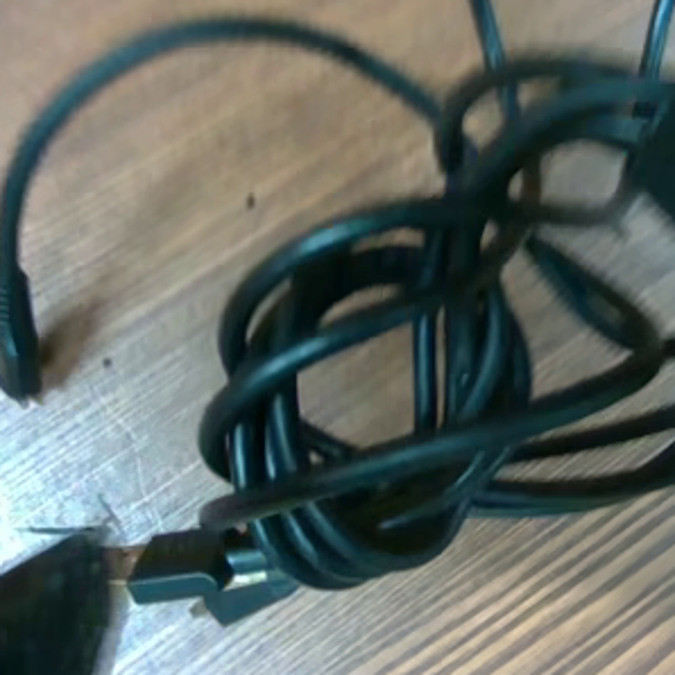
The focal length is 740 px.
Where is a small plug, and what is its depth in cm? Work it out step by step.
Position in the image: (12, 311)
Edge pixels: (5, 275), (19, 399)
Span in the image = sqrt((19 - 5)^2 + (399 - 275)^2) = 125 px
Actual span ≈ 3.6 cm
Depth = focal length * actual span / span in the image = 740 * 3.6 / 125 = 21.3 cm
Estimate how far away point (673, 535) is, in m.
0.226
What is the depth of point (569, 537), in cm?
22.2
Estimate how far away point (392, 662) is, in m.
0.214
